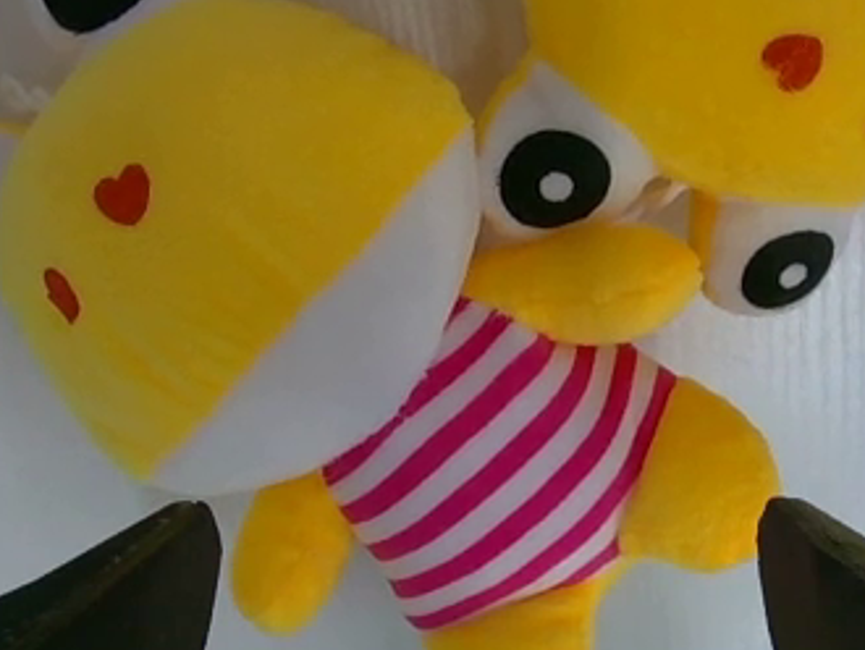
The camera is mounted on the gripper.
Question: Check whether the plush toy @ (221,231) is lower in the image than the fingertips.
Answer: no

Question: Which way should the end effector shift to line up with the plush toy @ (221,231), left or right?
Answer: left

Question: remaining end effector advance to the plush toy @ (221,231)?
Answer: 6.0cm

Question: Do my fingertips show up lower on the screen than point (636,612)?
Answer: no

